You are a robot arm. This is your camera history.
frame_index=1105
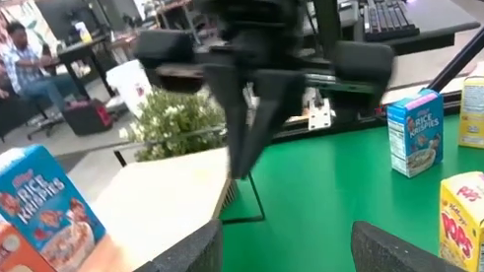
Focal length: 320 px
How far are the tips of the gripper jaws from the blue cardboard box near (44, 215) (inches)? 11.6 inches
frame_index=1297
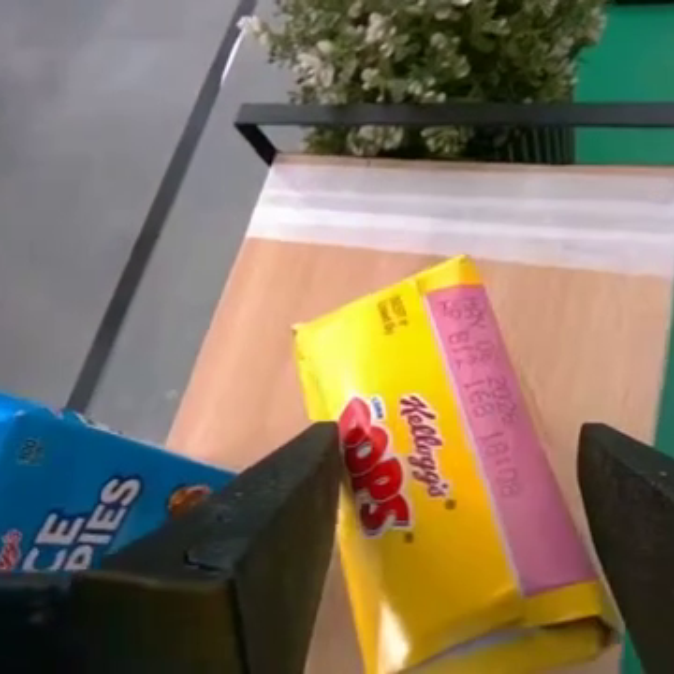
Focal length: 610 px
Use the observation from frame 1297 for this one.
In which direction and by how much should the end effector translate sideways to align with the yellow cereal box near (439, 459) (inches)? left by 0.2 inches
